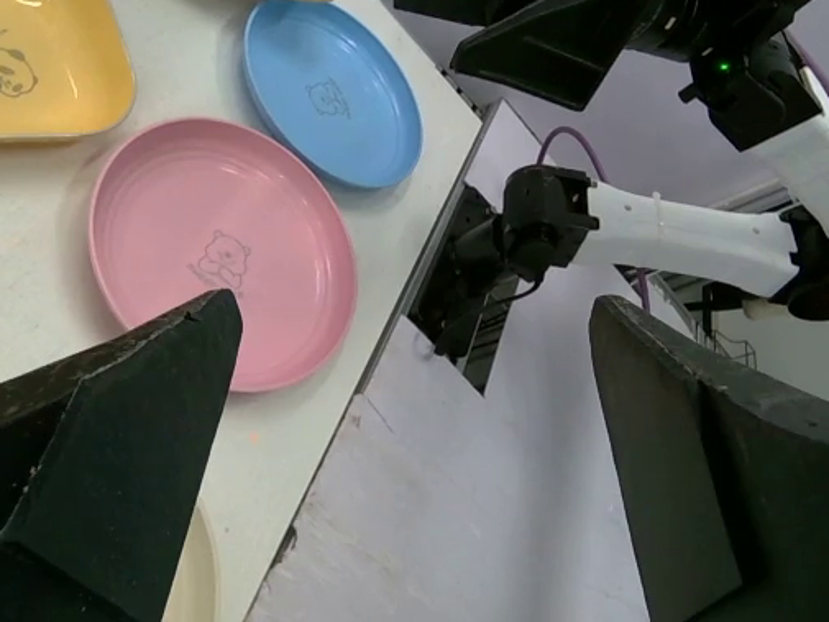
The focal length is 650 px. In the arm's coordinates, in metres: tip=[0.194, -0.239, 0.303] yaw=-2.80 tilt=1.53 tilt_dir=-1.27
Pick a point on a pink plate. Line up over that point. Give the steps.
Pink plate: pixel (204, 204)
Where the gripper would land: (19, 510)
Gap right in the picture ≈ 0.044 m
Gap up in the picture ≈ 0.215 m
Picture right, in the arm's axes = (cos(yaw), sin(yaw)) = (cos(-2.80), sin(-2.80)) = (-0.942, -0.335)
Picture up, in the arm's axes = (-sin(yaw), cos(yaw)) = (0.335, -0.942)
Move = gap right · picture right + gap up · picture up = 0.044 · (-0.942, -0.335) + 0.215 · (0.335, -0.942) = (0.031, -0.217) m
Target = tip + move = (0.194, -0.239) + (0.031, -0.217) = (0.225, -0.456) m
Length of the move = √(0.031² + (-0.217)²) = 0.219 m
Already lined up (within 0.02 m)? 0.219 ≥ 0.02, so no
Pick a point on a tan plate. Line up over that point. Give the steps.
Tan plate: pixel (25, 63)
Where the gripper would land: (19, 510)
Gap right in the picture ≈ -0.092 m
Gap up in the picture ≈ 0.250 m
Picture right, in the arm's axes = (cos(yaw), sin(yaw)) = (cos(-2.80), sin(-2.80)) = (-0.942, -0.335)
Picture up, in the arm's axes = (-sin(yaw), cos(yaw)) = (0.335, -0.942)
Move = gap right · picture right + gap up · picture up = -0.092 · (-0.942, -0.335) + 0.250 · (0.335, -0.942) = (0.170, -0.205) m
Target = tip + move = (0.194, -0.239) + (0.170, -0.205) = (0.364, -0.444) m
Length of the move = √(0.170² + (-0.205)²) = 0.266 m
Already lined up (within 0.02 m)? 0.266 ≥ 0.02, so no
